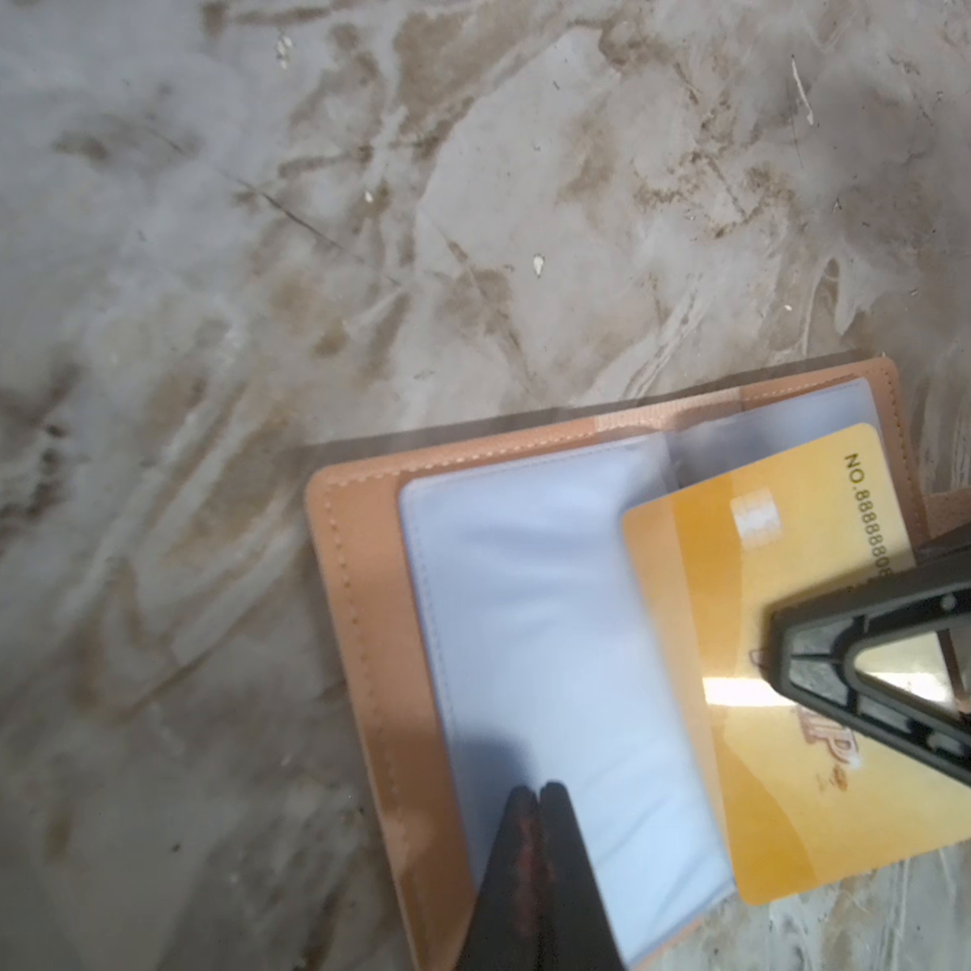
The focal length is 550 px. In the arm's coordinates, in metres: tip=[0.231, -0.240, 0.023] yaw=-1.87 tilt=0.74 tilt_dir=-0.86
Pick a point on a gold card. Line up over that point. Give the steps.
Gold card: pixel (829, 807)
Going straight down, the gripper lands at: (511, 791)
Gap right in the image: about 0.065 m
Gap up in the image: about -0.007 m
Image right, in the arm's axes = (cos(yaw), sin(yaw)) = (cos(-1.87), sin(-1.87)) = (-0.295, -0.956)
Image up, in the arm's axes = (-sin(yaw), cos(yaw)) = (0.956, -0.295)
Move = gap right * image right + gap up * image up = 0.065 * (-0.295, -0.956) + (-0.007) * (0.956, -0.295) = (-0.026, -0.060) m
New position = tip + move = (0.231, -0.240) + (-0.026, -0.060) = (0.205, -0.300) m
Distance to move = sqrt((-0.026)^2 + (-0.060)^2) = 0.065 m
Lined up before moving (within 0.02 m)? 0.065 >= 0.02, so no
